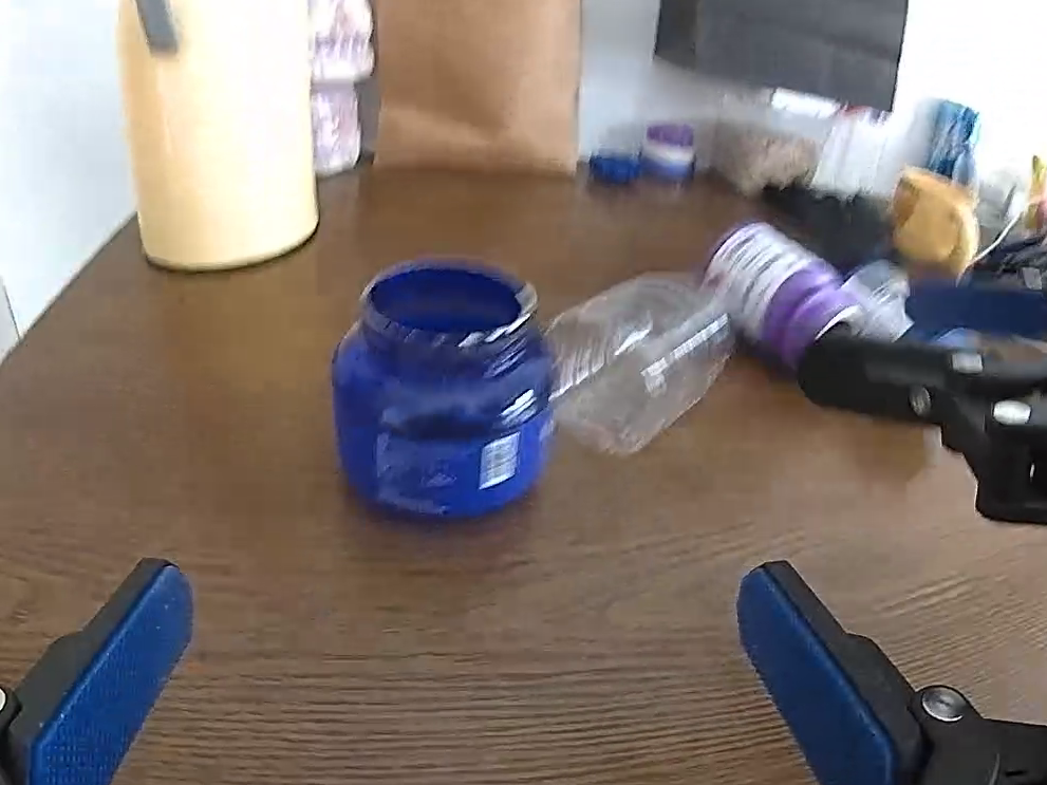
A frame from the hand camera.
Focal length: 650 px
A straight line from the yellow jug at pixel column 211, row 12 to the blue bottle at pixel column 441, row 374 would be 28.6 cm long.
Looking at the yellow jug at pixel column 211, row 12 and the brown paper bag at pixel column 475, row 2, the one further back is the brown paper bag.
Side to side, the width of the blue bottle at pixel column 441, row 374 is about 7.9 cm.
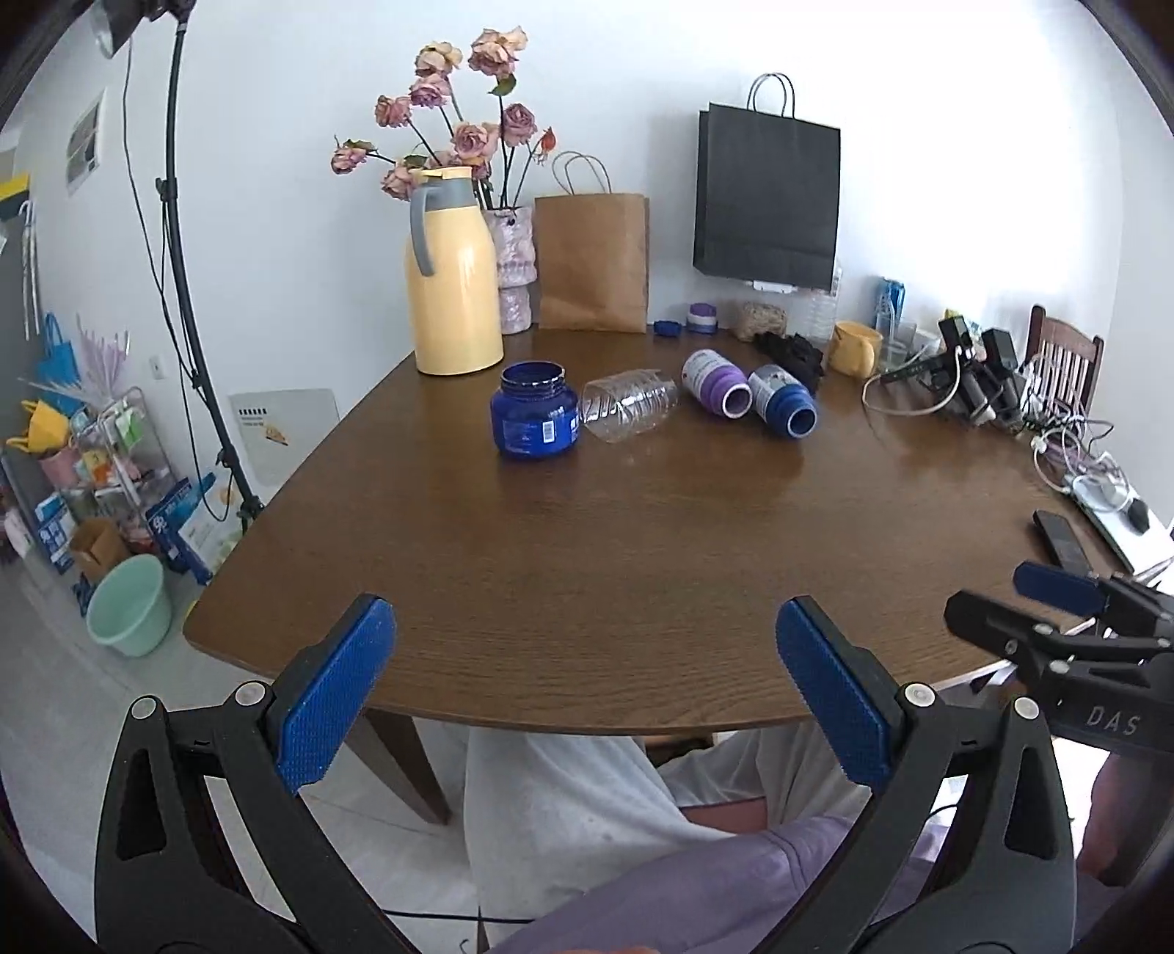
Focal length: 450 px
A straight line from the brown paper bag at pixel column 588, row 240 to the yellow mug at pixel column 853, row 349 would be 49.6 cm long.
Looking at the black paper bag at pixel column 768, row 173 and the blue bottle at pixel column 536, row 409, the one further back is the black paper bag.
